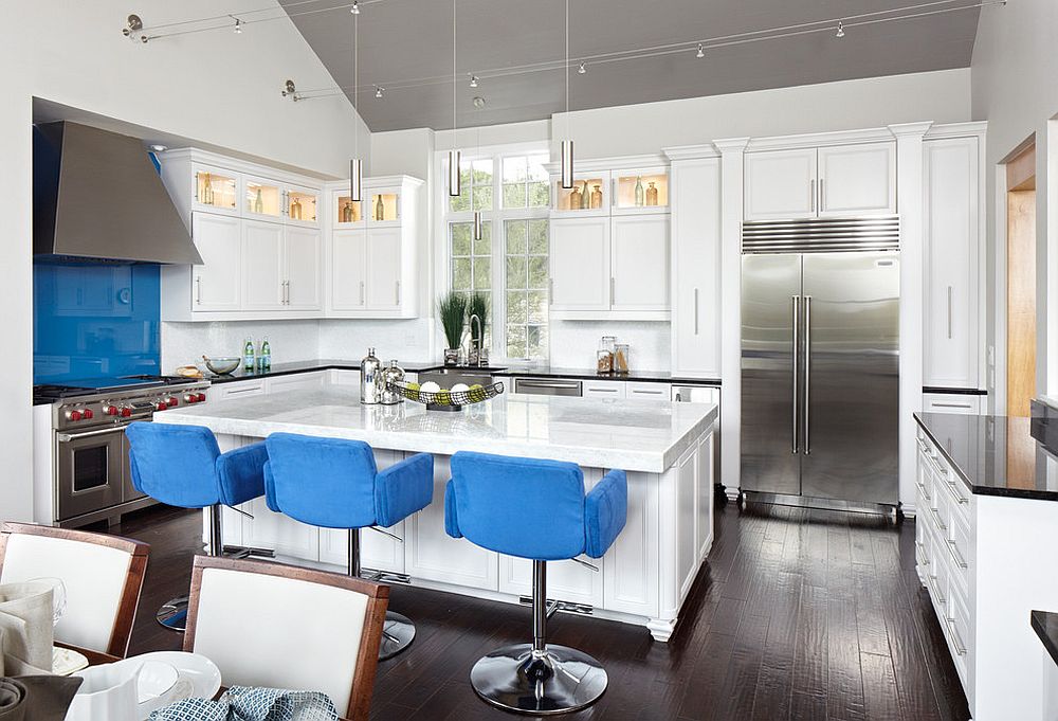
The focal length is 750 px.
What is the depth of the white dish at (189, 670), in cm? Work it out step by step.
Endpoints: (138, 655), (214, 697)
Real span ≈ 14.9 cm
Span in pixels = √((214 − 138)² + (697 − 655)²) = 87 px
Distance from the camera = focal length × real span ÷ span in pixels = 750 × 14.9 ÷ 87 = 128.4 cm
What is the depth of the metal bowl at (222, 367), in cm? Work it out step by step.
Endpoints: (202, 359), (241, 361)
Real span ≈ 31.9 cm
Span in pixels = √((241 − 202)² + (361 − 359)²) = 39 px
Distance from the camera = focal length × real span ÷ span in pixels = 750 × 31.9 ÷ 39 = 613.5 cm
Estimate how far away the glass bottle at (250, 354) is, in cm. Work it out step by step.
Endpoints: (250, 339), (249, 372)
Real span ≈ 30.1 cm
Span in pixels = √((250 − 249)² + (372 − 339)²) = 33 px
Distance from the camera = focal length × real span ÷ span in pixels = 750 × 30.1 ÷ 33 = 684.1 cm
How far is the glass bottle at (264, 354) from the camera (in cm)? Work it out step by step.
Endpoints: (264, 339), (264, 373)
Real span ≈ 31.7 cm
Span in pixels = 373 − 339 = 34 px
Distance from the camera = focal length × real span ÷ span in pixels = 750 × 31.7 ÷ 34 = 699.3 cm
